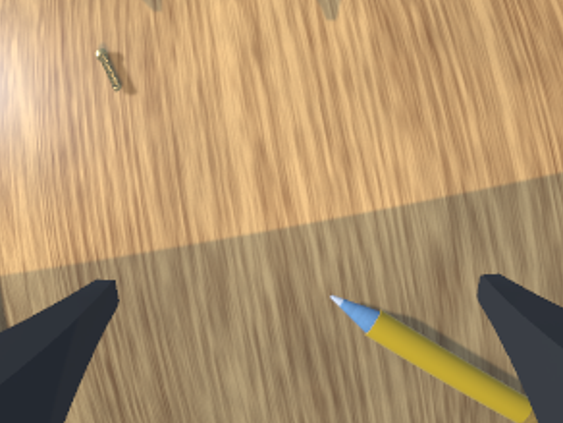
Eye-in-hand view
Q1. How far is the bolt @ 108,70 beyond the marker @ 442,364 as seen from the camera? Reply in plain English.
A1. The bolt @ 108,70 sits deeper in the scene than the marker @ 442,364, by 2.0 inches.

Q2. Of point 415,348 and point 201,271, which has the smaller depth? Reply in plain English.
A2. Of point 201,271 and point 415,348, the one nearer the lens is point 415,348.

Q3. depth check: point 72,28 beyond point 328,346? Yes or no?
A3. yes

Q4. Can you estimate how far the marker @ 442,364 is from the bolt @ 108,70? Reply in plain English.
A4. The marker @ 442,364 lies at a distance from the bolt @ 108,70 of about 10.0 inches.

